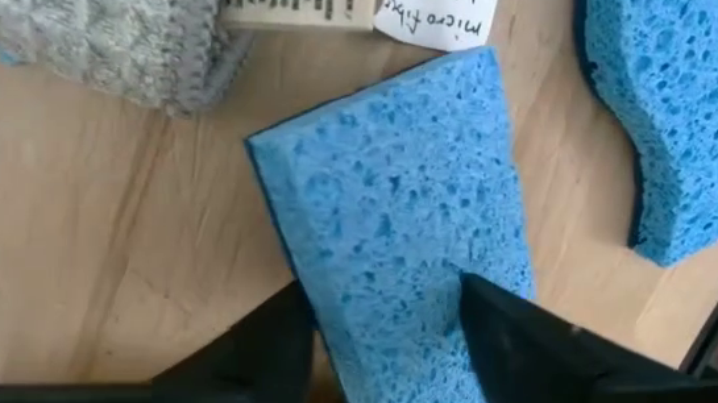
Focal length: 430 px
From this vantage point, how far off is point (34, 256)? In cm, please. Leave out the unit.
9.3
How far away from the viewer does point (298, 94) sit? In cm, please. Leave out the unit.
10.3
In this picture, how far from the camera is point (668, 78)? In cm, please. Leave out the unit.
11.8
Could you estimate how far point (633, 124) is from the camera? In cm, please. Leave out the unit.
12.6
